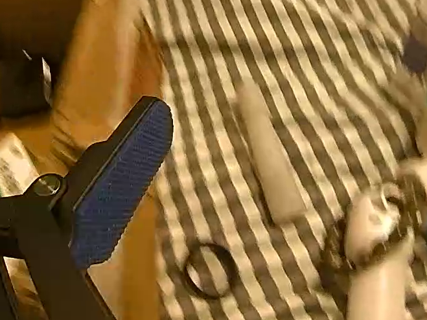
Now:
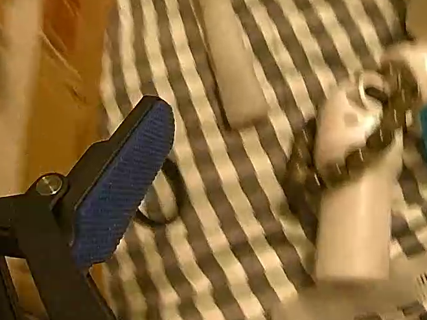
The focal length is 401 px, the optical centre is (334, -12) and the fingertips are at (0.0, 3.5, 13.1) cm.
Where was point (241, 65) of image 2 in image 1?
[280, 172]
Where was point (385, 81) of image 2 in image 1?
[401, 191]
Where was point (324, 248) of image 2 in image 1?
[352, 314]
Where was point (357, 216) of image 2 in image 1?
[380, 289]
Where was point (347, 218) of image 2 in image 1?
[371, 291]
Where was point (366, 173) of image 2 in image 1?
[385, 259]
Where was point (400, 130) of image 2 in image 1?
[412, 227]
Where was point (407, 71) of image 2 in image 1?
[418, 182]
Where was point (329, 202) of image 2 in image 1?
[356, 281]
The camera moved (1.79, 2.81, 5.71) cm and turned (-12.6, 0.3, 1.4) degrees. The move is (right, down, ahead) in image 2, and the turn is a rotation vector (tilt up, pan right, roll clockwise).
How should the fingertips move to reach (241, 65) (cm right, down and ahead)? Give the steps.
Same point in image 1: (280, 172)
Lens distortion: noticeable, but triangulation still works here
Corrected for the turn = (280, 172) rotated by (12.6, -0.3, -1.4) degrees = (285, 75)
Disparity in x = 285 − 241 = 44 px
Pixels from centre = 285 − 334 = -49 px
Depth = (focal length × move right − pixels from centre × move ahead) / disparity = (401 × 1.79 − (-49) × 5.71) / 44 = (717.79 − (-279.79)) / 44 = 997.58 / 44 = 22.7 cm
Right of the camera ≈ -5.5 cm
Down from the camera ≈ 4.5 cm
From the fingertips = (right, down, depth) − fingertips = (-5.5, 4.5, 22.7) − (0.0, 3.5, 13.1) = (-5.5, 1.0, 9.6) cm
If I closed now, would that point be between the fingertips? no
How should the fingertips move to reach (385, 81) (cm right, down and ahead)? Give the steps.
Same point in image 1: (401, 191)
Lens distortion: too large to triangulate
Estimated depth ≈ 18.9 cm
Right of the camera = (x − centre x) × depth / focal length = (385 − 334) × 18.9 / 401 = 2.4 cm
Down from the camera = (y − centre y) × depth / focal length = (81 − (-12)) × 18.9 / 401 = 4.4 cm
From the fingertips = (right, down, depth) − fingertips = (2.4, 4.4, 18.9) − (0.0, 3.5, 13.1) = (2.4, 0.9, 5.8) cm
If I closed now, would that point be between the fingertips? no
